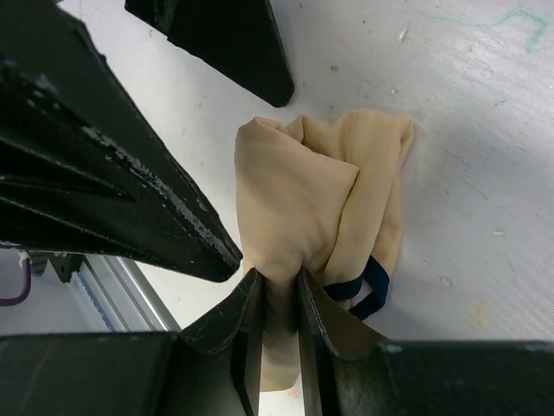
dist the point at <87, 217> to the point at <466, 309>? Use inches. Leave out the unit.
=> 5
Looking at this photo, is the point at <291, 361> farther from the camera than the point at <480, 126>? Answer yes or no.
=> Yes
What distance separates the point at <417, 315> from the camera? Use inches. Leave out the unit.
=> 5
